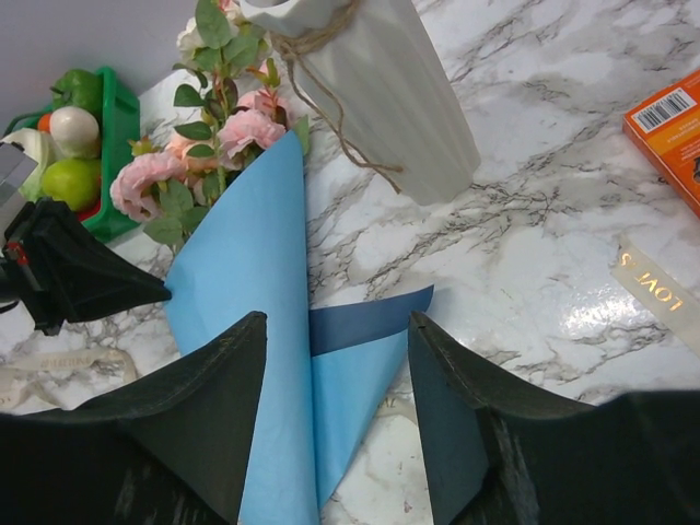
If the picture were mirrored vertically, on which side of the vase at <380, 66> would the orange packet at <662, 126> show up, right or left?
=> right
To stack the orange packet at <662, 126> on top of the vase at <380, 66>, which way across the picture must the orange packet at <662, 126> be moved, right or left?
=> left
